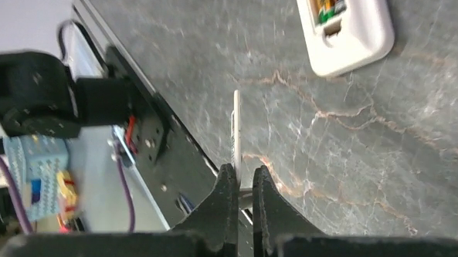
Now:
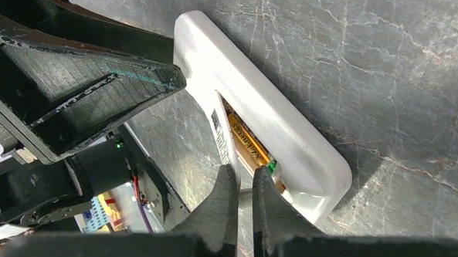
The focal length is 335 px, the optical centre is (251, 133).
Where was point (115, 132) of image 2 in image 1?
[121, 70]
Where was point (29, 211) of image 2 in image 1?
[21, 106]
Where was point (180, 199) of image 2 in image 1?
[186, 132]
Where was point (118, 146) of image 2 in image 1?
[123, 82]
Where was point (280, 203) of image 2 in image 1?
on the gripper
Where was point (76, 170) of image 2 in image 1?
[76, 92]
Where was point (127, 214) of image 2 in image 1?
[88, 194]
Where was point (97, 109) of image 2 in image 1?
out of view
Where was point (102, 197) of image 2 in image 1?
[61, 176]
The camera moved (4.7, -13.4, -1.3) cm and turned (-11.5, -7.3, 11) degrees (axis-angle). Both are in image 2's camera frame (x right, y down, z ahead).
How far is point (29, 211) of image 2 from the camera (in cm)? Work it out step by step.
Same point in image 1: (21, 106)
Lens distortion: small
Without the rotation = (21, 106) rotated by (11.5, 7.3, -11) degrees = (68, 80)
Shift in y = 80 - 211 = -131 px
Pixels from centre = 80 - 133 = -53 px
Depth = (focal length * move down - pixels from centre * move ahead) / shift = (335 * (-13.4) - (-53) * (-1.3)) / (-131) = (-4489 - 68.9) / (-131) = -4557.9 / (-131) = 34.8 cm
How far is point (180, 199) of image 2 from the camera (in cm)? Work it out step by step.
Same point in image 1: (186, 132)
Lens distortion: small
Without the rotation = (186, 132) rotated by (11.5, 7.3, -11) degrees = (223, 73)
Shift in y = 73 - 199 = -126 px
Pixels from centre = 73 - 133 = -60 px
Depth = (focal length * move down - pixels from centre * move ahead) / shift = (335 * (-13.4) - (-60) * (-1.3)) / (-126) = (-4489 - 78) / (-126) = -4567 / (-126) = 36.2 cm
